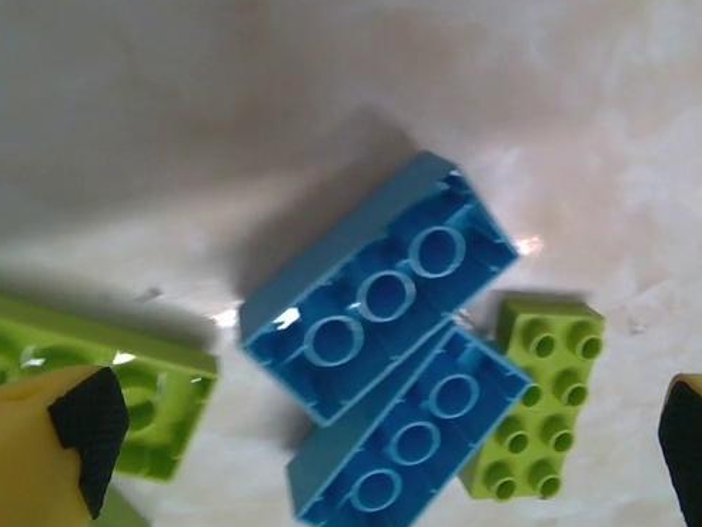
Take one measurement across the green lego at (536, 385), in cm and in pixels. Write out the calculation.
True size ≈ 6.3 cm
Edges: (510, 498), (557, 299)
Size in the image = sqrt((557 - 510)^2 + (498 - 299)^2) = 204 px
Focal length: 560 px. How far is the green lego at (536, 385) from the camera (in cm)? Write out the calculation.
Distance = focal length * true size / size in the image = 560 * 6.3 / 204 = 17.3 cm
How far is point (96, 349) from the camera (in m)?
0.13
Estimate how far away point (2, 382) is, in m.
0.12
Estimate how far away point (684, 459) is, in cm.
8.8
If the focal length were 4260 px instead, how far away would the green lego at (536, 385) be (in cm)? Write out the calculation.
Distance = focal length * true size / size in the image = 4260 * 6.3 / 204 = 131.6 cm
